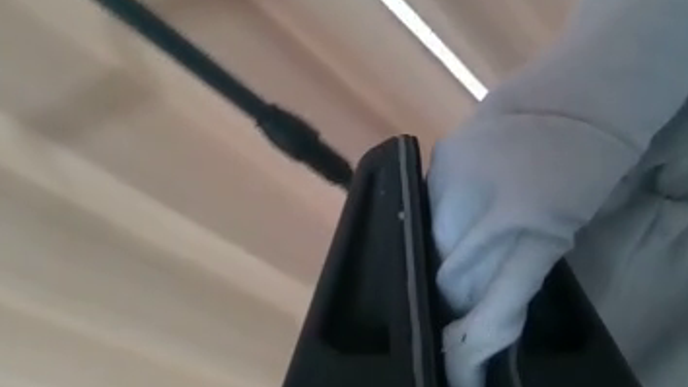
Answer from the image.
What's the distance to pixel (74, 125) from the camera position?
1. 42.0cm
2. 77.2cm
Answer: 2. 77.2cm
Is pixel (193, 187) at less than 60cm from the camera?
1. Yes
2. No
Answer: 2. No
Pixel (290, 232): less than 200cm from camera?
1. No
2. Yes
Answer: 2. Yes
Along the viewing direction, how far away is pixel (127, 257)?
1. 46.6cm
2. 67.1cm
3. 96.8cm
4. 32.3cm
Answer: 3. 96.8cm
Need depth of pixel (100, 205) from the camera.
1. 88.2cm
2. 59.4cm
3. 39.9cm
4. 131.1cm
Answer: 1. 88.2cm
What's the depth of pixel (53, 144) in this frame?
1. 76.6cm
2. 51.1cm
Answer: 1. 76.6cm
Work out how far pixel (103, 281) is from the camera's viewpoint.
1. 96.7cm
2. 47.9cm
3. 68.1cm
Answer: 1. 96.7cm
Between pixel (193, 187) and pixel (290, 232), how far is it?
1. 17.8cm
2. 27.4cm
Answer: 1. 17.8cm
